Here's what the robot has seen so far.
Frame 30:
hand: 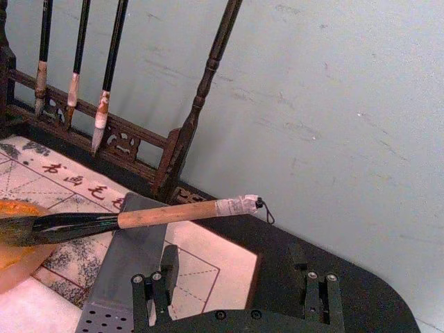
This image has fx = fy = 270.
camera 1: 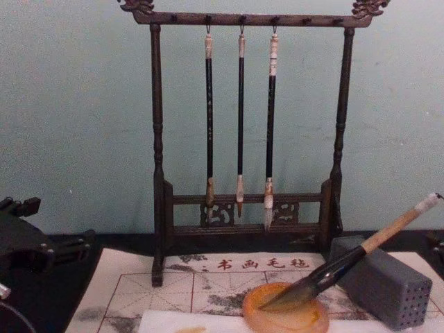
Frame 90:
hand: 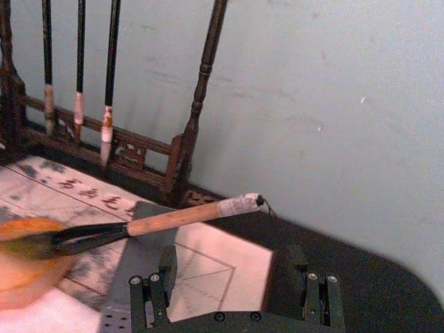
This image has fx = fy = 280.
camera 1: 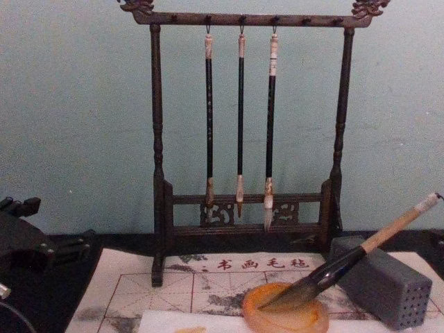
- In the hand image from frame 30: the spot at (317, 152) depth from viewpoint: 0.390 meters
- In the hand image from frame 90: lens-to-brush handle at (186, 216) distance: 0.227 meters
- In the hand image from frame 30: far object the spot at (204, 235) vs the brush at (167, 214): The spot at (204, 235)
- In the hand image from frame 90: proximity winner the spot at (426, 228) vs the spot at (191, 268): The spot at (191, 268)
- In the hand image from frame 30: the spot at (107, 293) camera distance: 0.180 meters
